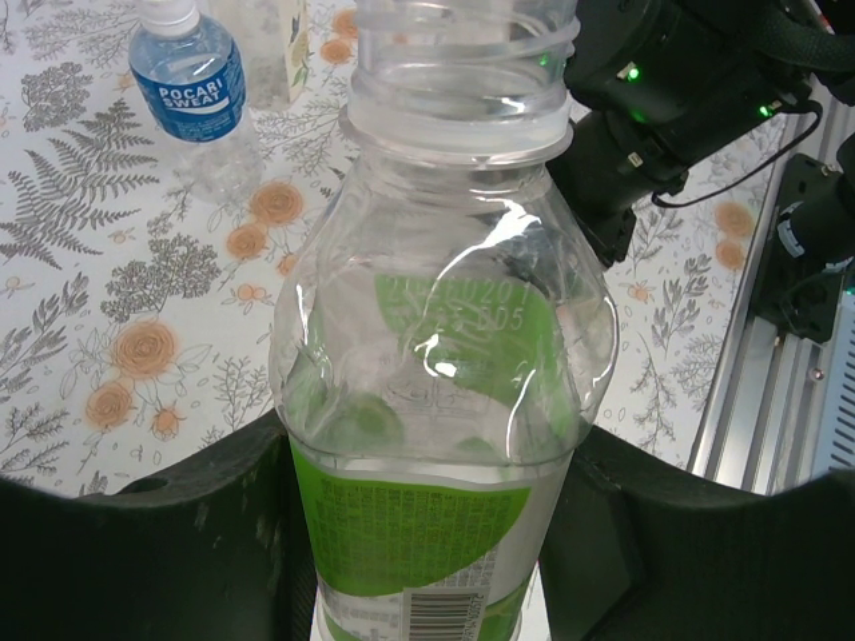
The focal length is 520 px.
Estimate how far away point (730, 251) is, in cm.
46.7
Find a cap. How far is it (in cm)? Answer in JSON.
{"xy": [164, 23], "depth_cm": 28.0}
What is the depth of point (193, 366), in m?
0.358
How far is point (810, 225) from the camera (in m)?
0.445
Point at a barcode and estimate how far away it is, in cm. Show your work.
Location: (441, 614)
Endpoints: (405, 614), (482, 614)
Size in the image = 482 - 405 = 77 px
Real size ≈ 1.6 cm
Depth = focal length × real size / size in the image = 520 × 1.6 / 77 = 10.8 cm
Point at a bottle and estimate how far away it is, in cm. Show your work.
Location: (185, 59)
Endpoints: (154, 117), (242, 77)
Size in the image = √((242 - 154)² + (117 - 77)²) = 97 px
Real size ≈ 6.0 cm
Depth = focal length × real size / size in the image = 520 × 6.0 / 97 = 32.2 cm
